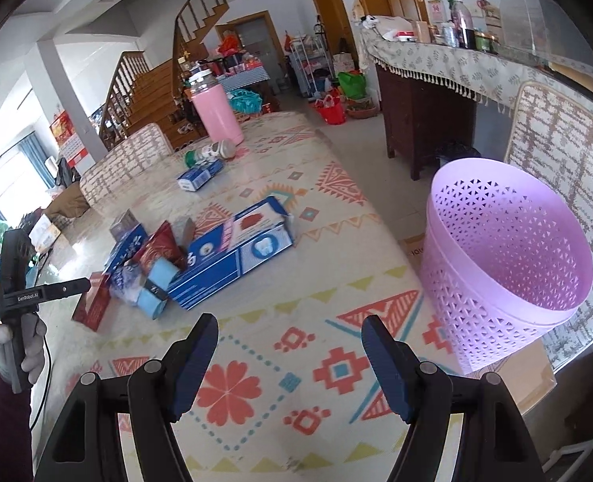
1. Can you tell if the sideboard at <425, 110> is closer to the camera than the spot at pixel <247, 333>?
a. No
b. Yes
a
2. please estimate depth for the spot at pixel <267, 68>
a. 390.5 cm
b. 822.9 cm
a
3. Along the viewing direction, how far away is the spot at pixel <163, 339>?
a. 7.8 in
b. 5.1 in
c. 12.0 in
a
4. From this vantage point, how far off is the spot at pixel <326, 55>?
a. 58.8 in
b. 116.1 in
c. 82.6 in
b
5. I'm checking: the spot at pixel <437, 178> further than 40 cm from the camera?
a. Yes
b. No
b
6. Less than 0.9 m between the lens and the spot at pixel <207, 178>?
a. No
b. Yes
b
